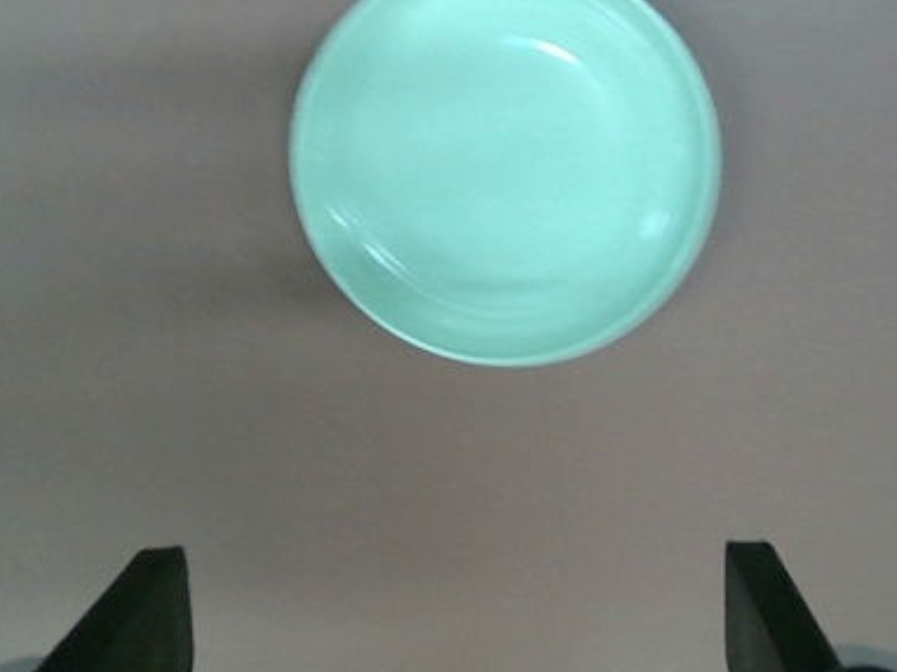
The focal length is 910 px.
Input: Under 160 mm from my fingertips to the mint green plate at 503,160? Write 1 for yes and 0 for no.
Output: 0
